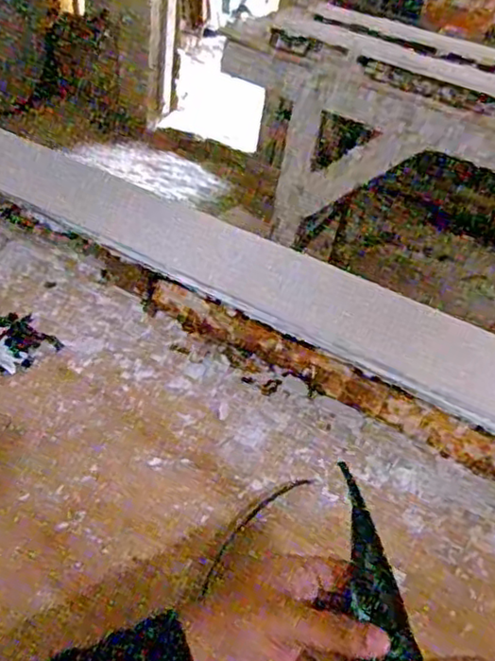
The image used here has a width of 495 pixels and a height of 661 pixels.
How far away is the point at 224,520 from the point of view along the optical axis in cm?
48.7

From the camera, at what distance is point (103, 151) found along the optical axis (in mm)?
2658

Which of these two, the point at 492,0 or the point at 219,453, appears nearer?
the point at 219,453

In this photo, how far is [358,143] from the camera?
4.736 ft

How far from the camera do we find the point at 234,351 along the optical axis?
0.630 metres

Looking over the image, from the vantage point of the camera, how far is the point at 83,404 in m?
0.551

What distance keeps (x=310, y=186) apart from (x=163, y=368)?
101.7cm

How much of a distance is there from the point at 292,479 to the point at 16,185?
741mm

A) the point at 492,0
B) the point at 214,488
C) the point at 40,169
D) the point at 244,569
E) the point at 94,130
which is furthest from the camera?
the point at 94,130

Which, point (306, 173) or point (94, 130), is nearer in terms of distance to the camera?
point (306, 173)

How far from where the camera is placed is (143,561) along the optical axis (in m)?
0.448

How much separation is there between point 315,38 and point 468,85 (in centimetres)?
32.7

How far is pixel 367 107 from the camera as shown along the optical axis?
140.9 cm

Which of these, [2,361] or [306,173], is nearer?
[2,361]

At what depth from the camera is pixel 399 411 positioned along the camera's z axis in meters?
0.576

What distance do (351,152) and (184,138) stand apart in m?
1.558

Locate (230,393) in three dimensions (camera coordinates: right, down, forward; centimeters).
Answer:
(-1.7, 6.0, 59.5)

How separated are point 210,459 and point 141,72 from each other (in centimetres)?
250.3

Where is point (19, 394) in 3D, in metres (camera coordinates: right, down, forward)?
(-0.200, 0.057, 0.541)

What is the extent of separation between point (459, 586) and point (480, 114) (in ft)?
3.525

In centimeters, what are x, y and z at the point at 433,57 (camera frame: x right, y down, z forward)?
(37.1, -55.2, 137.3)

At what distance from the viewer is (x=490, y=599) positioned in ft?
1.575

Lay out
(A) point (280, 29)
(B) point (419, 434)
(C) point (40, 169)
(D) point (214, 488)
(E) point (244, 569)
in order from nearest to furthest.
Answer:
(E) point (244, 569) → (D) point (214, 488) → (B) point (419, 434) → (C) point (40, 169) → (A) point (280, 29)
